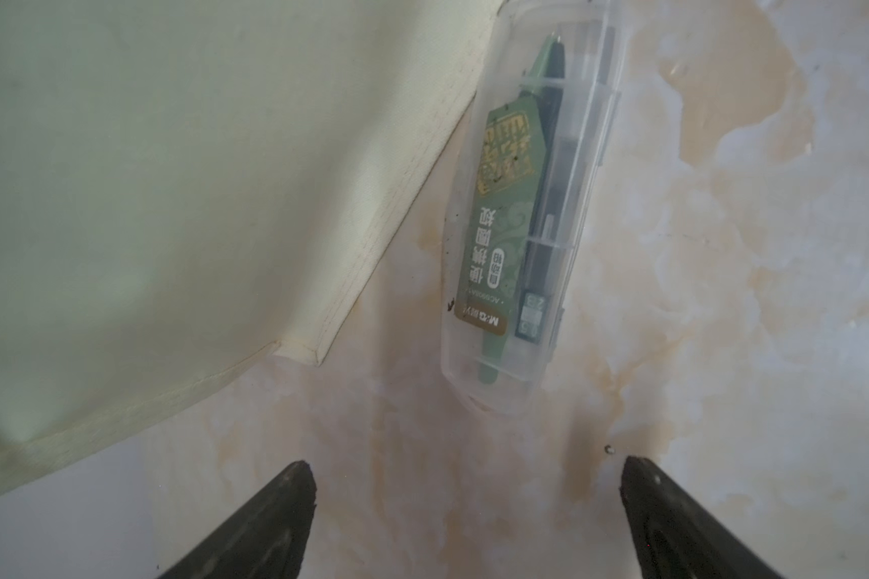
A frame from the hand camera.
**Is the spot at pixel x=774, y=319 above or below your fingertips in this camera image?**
The spot at pixel x=774, y=319 appears above the fingertips in the camera image.

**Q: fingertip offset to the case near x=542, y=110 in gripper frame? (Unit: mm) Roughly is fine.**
You'd move 25mm to the right, 87mm up and 57mm forward.

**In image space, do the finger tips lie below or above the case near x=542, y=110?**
The finger tips appear below the case near x=542, y=110 in the picture.

